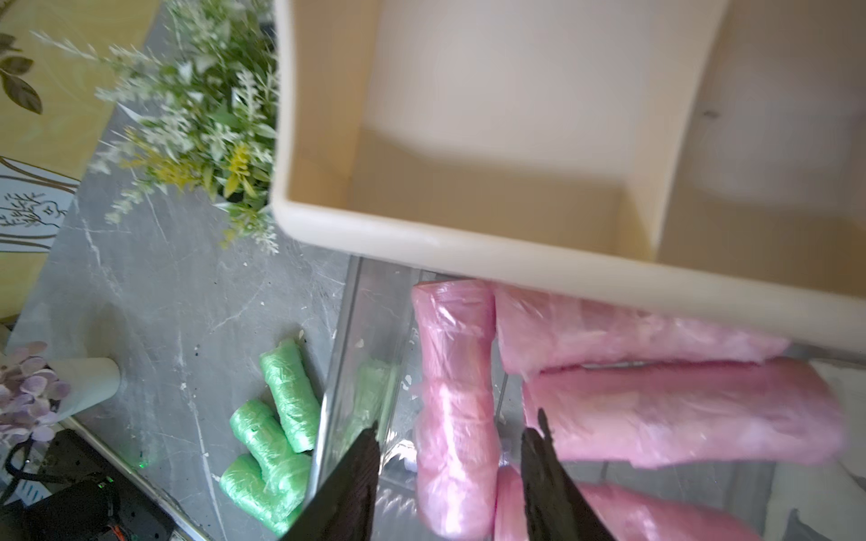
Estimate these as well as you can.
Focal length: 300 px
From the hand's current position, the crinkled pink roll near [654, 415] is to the right.
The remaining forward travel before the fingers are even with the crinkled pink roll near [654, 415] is 1.5 cm.
